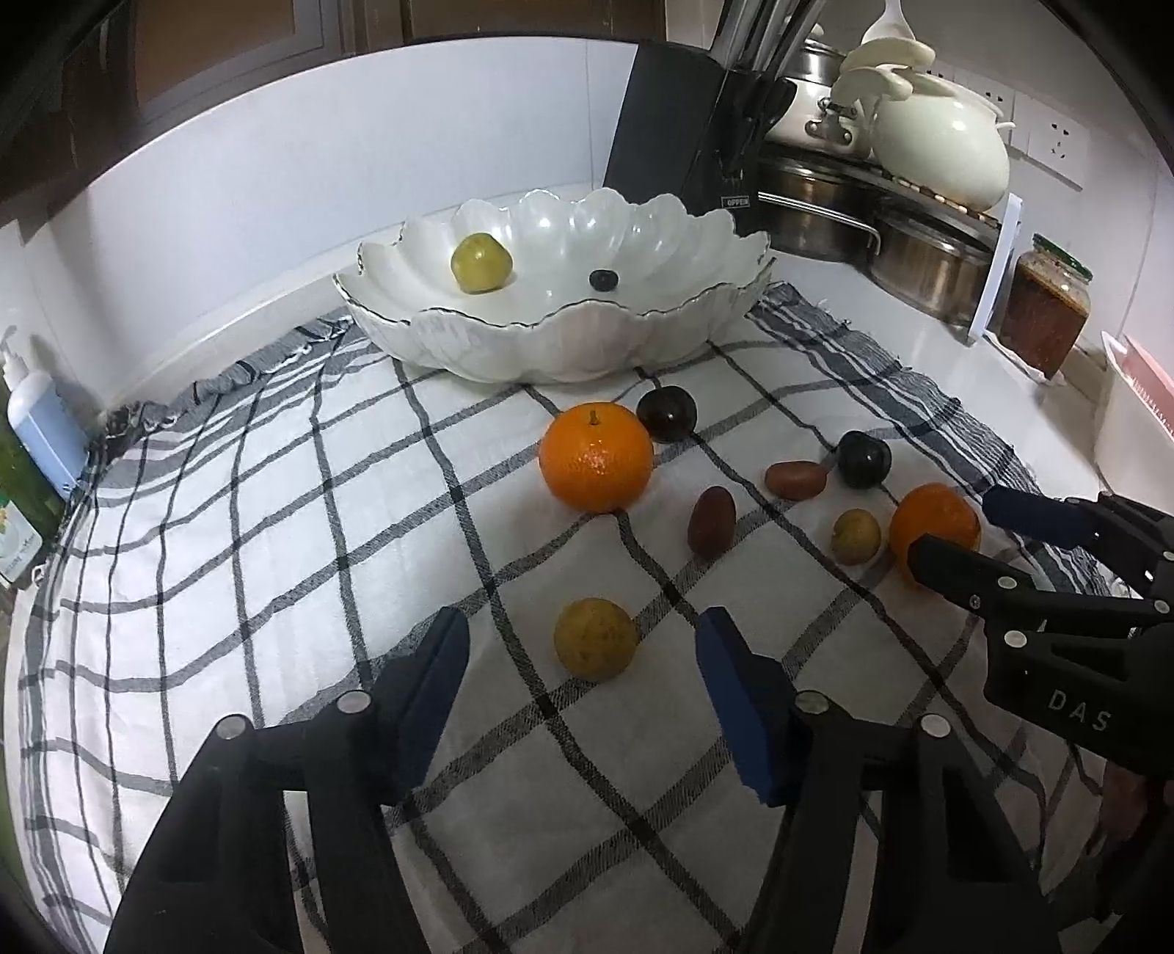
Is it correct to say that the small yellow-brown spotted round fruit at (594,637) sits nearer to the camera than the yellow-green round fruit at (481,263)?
Yes
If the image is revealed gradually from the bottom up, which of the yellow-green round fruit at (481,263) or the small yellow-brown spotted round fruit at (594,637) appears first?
The small yellow-brown spotted round fruit
